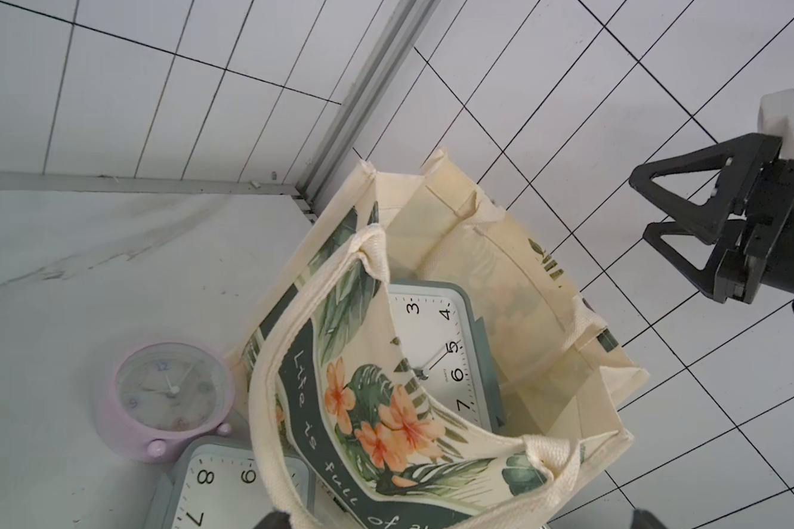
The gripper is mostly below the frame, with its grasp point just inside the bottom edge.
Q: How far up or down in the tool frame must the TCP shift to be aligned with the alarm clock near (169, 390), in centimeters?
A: You'd move 10.3 cm down.
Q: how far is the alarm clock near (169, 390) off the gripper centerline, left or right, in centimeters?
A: Probably 21.0 cm left.
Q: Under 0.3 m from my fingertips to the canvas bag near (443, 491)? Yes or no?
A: Yes
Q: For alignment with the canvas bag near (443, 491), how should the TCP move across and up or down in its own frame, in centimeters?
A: It's 0.3 cm left and 9.7 cm down in the gripper's frame.
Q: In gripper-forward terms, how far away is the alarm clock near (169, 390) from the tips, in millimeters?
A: Estimated 177 mm.
